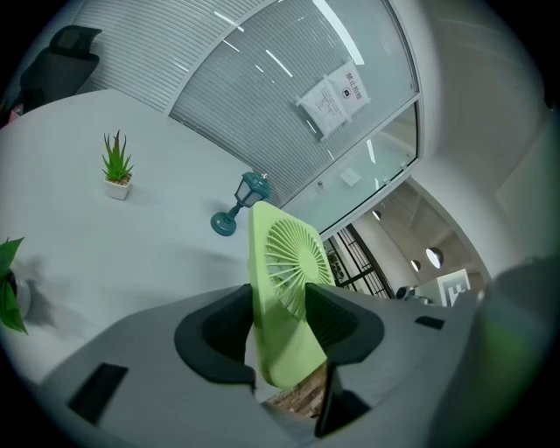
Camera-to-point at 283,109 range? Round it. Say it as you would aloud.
sixty-three centimetres

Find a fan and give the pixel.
282,281

